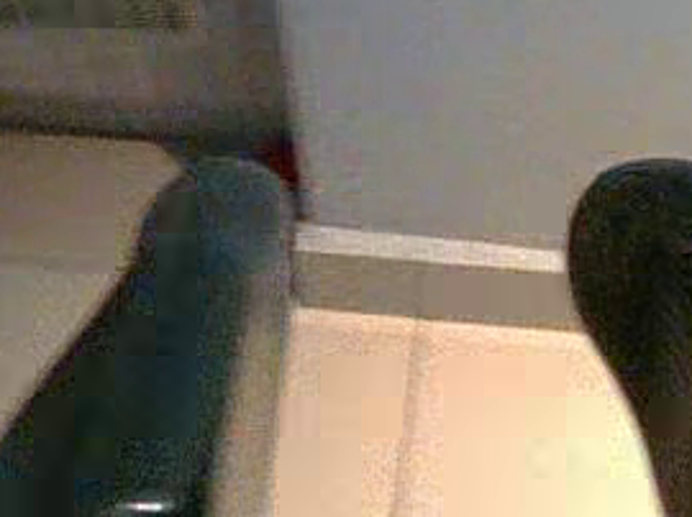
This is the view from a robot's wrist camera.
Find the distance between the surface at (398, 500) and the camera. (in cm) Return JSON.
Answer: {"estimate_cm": 88}
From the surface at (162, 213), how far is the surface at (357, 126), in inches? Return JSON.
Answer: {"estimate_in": 29}
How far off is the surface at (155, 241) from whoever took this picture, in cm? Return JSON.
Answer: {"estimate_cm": 8}
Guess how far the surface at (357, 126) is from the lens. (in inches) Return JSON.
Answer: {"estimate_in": 32}
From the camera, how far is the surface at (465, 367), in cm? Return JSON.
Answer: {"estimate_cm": 94}
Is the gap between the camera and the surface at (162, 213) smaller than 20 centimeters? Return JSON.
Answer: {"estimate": true}
